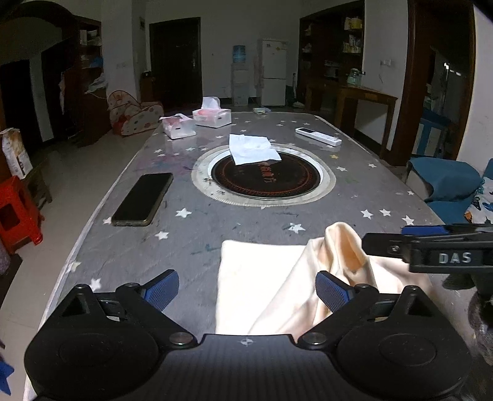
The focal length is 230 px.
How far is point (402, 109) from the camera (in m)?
1.792
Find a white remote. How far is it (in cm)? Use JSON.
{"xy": [319, 136], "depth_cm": 65.0}
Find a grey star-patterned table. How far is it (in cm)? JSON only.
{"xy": [216, 222], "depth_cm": 34.9}
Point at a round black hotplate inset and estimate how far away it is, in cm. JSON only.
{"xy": [265, 179], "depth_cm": 46.6}
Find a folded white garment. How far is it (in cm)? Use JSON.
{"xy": [253, 148], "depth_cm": 57.9}
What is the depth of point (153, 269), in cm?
27.3
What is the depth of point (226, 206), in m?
0.382
